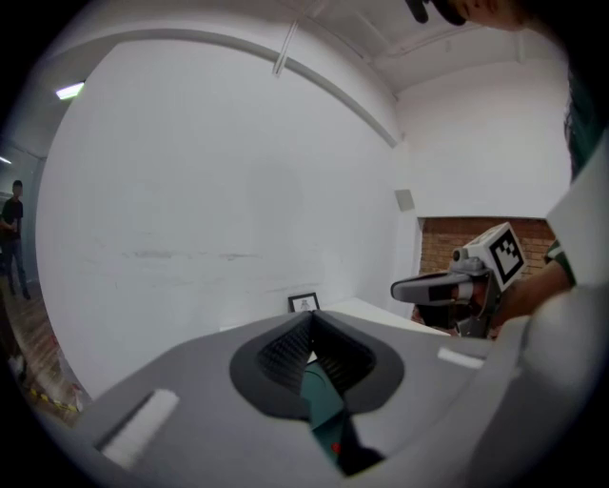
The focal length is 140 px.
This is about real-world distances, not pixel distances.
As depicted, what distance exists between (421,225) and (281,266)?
4.577 ft

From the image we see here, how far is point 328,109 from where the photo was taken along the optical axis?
0.674m

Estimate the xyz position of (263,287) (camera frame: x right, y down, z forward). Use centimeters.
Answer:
(-17.5, 18.5, 55.4)

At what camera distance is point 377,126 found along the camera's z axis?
91.2cm

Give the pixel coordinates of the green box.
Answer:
(319, 401)

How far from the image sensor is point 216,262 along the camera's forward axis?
45.2 centimetres

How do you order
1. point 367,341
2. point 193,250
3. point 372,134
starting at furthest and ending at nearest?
point 372,134 → point 193,250 → point 367,341

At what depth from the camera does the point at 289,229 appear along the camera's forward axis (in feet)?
1.981

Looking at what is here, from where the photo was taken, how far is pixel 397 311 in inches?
45.69

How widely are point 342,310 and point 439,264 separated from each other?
3.642 feet

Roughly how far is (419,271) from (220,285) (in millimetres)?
1620

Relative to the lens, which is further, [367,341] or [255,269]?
[255,269]

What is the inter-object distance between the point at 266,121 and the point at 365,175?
0.694 m

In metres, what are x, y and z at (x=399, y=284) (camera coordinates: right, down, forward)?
(0.129, 0.059, 0.174)

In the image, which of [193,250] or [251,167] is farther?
[251,167]

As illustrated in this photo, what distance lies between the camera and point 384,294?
1142 millimetres

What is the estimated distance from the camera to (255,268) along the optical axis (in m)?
0.534

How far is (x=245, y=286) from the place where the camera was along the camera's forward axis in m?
0.514
